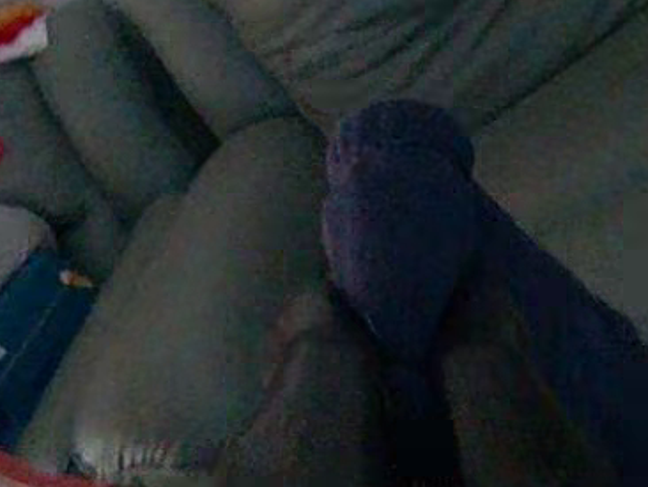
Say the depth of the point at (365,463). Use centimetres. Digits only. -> 6.0
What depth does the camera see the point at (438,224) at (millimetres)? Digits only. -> 76
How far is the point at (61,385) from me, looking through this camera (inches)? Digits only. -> 36.0
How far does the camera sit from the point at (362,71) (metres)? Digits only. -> 0.924
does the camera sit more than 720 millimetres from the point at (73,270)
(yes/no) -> yes
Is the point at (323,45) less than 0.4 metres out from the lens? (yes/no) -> no
